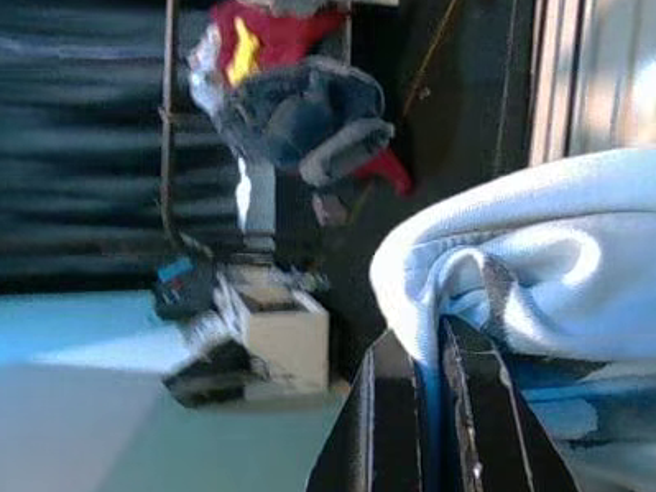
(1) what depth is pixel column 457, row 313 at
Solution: 97mm
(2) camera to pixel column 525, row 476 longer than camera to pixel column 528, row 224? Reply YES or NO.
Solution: NO
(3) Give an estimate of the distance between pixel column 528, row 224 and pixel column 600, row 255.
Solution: 12mm
